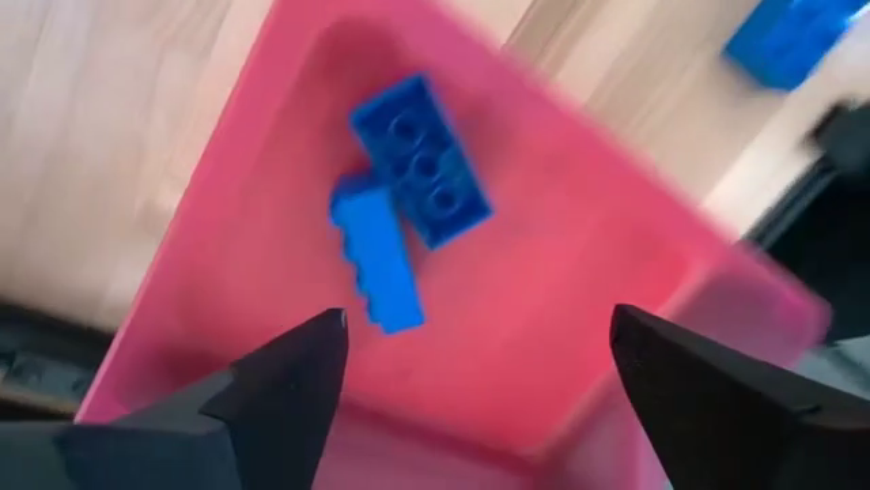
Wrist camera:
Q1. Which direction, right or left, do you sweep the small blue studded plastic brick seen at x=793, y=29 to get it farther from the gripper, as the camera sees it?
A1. right

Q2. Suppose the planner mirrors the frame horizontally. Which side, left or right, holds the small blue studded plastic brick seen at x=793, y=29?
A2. left

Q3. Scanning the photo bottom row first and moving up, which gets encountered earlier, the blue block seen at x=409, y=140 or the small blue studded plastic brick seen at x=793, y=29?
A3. the blue block

